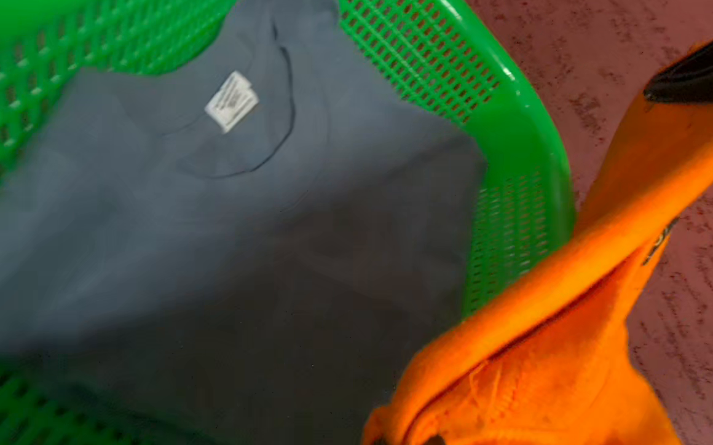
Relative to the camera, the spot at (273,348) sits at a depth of 191 mm.
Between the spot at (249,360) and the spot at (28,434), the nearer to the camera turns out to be the spot at (28,434).
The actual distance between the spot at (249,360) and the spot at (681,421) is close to 451 mm.
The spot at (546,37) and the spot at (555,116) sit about 80 mm from each other.
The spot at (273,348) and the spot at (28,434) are 82 mm apart.
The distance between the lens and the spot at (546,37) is 421 mm.
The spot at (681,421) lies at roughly 386 mm from the camera.
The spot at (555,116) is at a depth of 427 mm.
